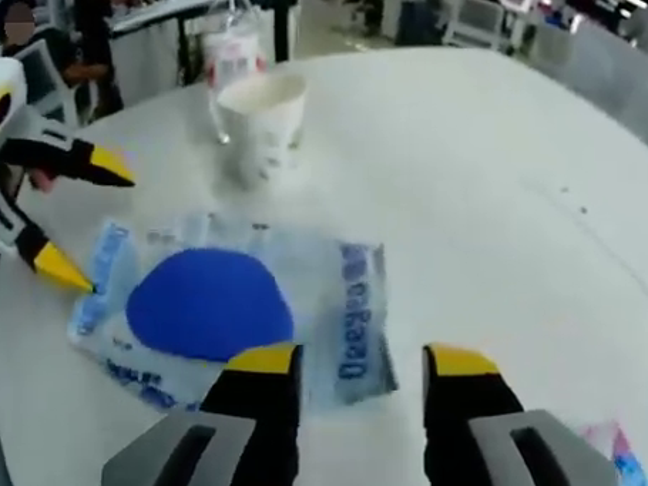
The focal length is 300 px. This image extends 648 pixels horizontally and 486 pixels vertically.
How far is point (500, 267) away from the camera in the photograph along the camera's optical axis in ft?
0.65

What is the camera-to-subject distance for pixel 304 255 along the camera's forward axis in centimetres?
19.6

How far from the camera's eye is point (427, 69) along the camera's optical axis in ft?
1.55

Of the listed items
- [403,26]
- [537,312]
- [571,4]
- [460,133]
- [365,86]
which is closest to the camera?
[537,312]

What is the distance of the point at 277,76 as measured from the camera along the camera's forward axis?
0.23 metres

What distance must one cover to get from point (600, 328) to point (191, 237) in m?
0.33

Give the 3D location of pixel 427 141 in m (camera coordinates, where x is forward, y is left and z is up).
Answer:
(0.302, -0.113, 0.110)

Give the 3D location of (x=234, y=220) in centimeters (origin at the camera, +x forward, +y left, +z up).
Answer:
(22.7, 7.0, 1.7)

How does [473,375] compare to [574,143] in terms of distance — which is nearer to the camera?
[473,375]

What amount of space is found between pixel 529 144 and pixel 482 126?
0.07m

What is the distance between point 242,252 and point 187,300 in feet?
0.16

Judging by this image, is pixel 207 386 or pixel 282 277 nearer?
pixel 207 386

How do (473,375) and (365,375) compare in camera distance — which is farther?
(365,375)

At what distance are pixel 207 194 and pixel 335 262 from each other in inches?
5.25

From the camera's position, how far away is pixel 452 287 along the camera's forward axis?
0.620 ft

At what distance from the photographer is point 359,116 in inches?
13.17

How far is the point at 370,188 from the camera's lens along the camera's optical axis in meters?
0.25

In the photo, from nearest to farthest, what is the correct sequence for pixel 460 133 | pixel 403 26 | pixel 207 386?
1. pixel 207 386
2. pixel 460 133
3. pixel 403 26

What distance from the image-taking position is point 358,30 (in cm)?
341.6

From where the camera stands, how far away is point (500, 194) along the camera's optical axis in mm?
249

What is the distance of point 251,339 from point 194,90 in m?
0.41

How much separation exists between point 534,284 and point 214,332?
0.22 metres

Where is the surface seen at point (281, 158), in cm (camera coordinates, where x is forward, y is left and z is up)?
(22.1, 3.3, 6.3)
